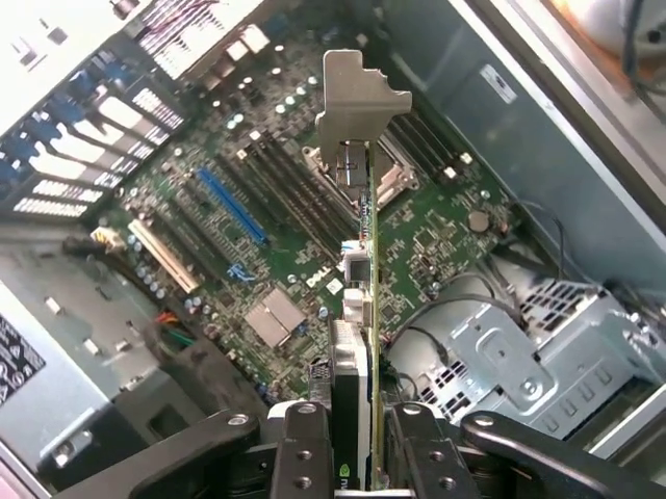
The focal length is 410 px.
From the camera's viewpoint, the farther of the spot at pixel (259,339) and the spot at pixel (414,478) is the spot at pixel (259,339).
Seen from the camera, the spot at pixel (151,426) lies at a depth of 263 mm.
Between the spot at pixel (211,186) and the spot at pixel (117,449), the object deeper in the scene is the spot at pixel (211,186).
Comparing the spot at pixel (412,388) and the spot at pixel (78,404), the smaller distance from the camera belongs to the spot at pixel (78,404).
